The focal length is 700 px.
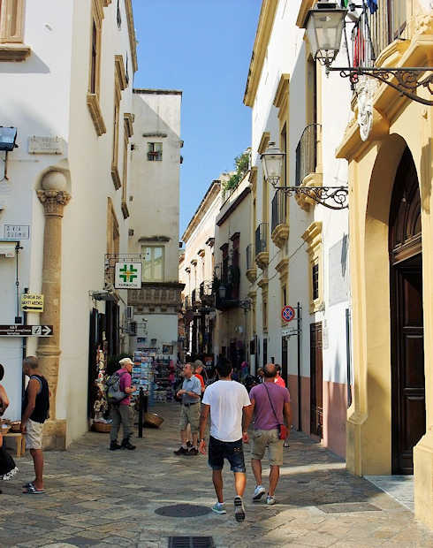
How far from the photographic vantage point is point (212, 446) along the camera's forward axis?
743cm

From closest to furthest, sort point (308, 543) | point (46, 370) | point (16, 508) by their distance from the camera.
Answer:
1. point (308, 543)
2. point (16, 508)
3. point (46, 370)

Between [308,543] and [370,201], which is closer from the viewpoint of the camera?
[308,543]

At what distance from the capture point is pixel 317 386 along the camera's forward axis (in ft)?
46.7

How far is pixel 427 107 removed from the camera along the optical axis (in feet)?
23.2

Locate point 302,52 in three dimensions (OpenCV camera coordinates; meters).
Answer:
(2.01, -5.16, 16.39)

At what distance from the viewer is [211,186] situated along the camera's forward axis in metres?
43.5

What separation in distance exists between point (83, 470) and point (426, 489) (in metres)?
5.31

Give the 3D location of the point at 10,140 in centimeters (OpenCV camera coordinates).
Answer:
(-351, -228, 1198)

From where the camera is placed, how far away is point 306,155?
14766 mm

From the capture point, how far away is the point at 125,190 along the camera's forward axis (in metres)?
25.6

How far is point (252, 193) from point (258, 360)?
679 centimetres

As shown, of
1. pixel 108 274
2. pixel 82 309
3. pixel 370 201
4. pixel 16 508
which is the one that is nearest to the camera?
pixel 16 508

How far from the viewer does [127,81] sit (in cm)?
2477

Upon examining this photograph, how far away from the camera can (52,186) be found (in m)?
12.3

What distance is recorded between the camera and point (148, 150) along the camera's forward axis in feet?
105

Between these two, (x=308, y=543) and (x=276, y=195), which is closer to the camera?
(x=308, y=543)

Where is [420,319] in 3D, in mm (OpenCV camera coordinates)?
(2836, 634, 9789)

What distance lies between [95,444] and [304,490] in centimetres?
581

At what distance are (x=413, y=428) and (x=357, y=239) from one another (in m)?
2.73

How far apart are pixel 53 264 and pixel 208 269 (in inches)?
1298

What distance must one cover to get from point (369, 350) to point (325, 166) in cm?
498

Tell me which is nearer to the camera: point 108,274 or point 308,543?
point 308,543
